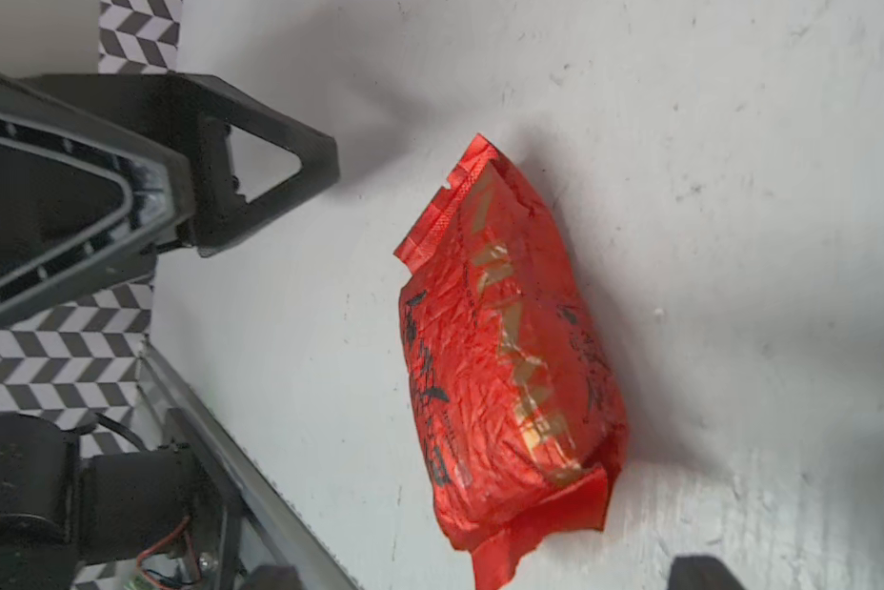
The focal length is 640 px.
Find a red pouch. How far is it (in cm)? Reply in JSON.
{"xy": [512, 388], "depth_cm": 12.3}
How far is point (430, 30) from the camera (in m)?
0.21
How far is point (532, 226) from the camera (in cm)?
15.0
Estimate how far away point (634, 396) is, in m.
0.14
